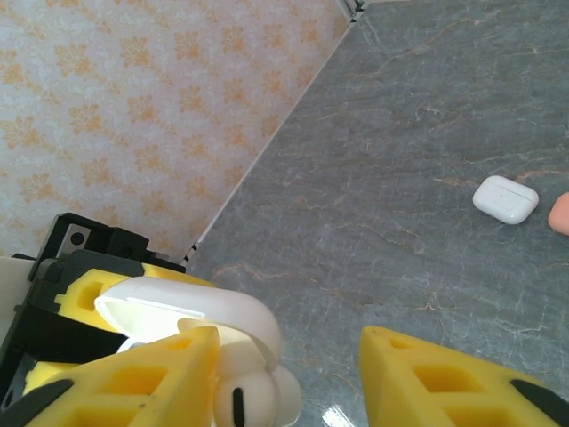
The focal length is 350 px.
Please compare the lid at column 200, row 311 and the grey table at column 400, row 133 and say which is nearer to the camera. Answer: The lid
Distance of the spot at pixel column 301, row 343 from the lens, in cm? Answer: Roughly 47.6 centimetres
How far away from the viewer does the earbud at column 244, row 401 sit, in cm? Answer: Roughly 8.6 centimetres
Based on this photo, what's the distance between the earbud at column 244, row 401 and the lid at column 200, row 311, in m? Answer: Roughly 0.025 metres
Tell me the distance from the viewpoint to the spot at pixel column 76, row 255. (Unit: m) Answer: Roughly 0.139 metres
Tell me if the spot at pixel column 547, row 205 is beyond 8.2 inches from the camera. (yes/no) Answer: Yes
